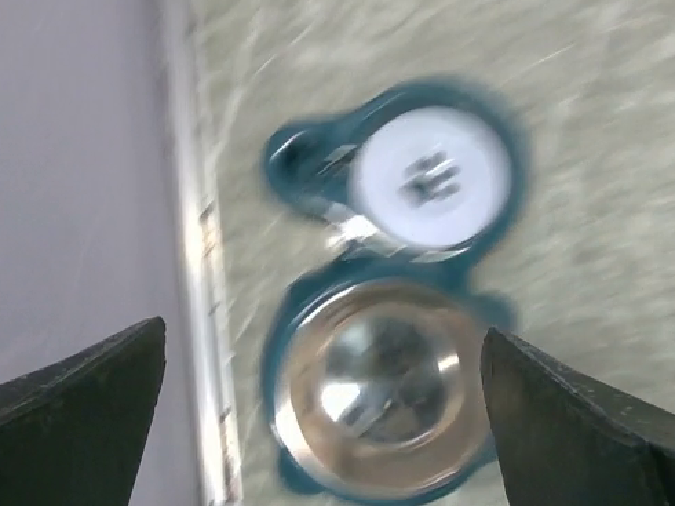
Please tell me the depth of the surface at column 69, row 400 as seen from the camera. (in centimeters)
It's 9.8cm away.

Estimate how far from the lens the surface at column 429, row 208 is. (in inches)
It's roughly 13.2in from the lens.

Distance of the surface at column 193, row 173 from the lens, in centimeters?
Looks like 39.9cm.

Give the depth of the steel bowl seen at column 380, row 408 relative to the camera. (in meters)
Around 0.337m.

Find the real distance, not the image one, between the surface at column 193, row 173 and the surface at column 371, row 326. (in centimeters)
roughly 17.6cm

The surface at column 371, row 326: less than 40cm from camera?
yes

